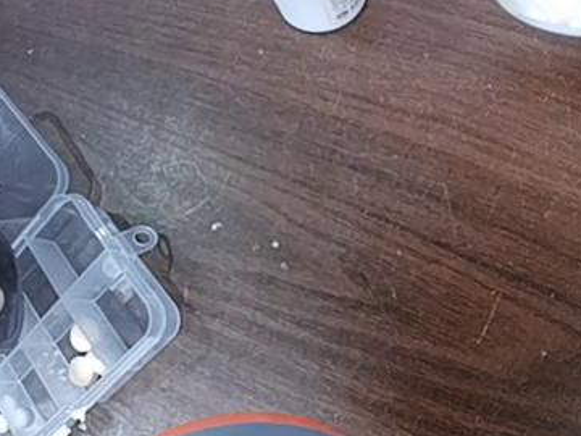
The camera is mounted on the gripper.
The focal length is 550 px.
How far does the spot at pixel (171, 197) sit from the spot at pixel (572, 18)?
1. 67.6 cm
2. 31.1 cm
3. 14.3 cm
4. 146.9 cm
3
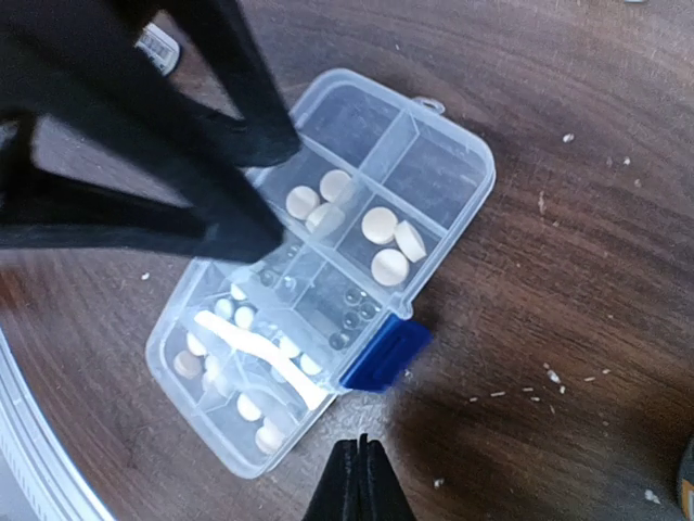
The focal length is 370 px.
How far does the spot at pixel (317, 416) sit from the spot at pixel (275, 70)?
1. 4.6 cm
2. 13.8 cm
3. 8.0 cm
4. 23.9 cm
2
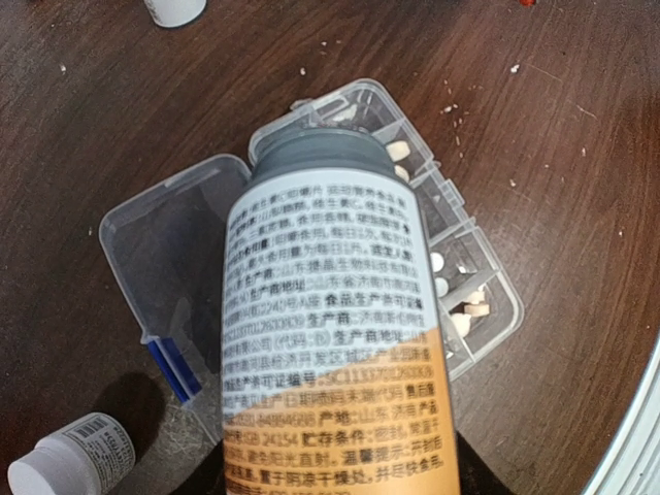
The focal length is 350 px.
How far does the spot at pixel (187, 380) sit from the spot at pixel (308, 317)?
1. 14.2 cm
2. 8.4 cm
2
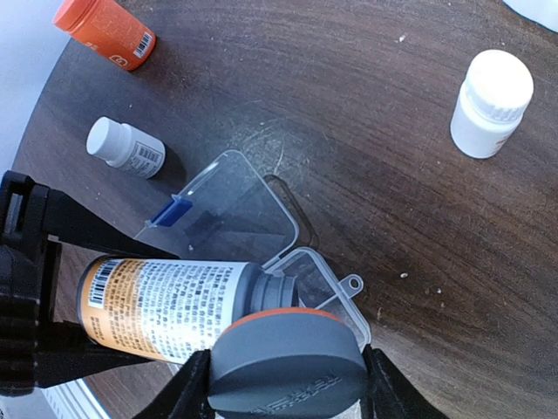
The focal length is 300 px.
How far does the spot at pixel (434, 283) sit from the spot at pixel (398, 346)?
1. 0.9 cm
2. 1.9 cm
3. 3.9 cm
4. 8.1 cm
3
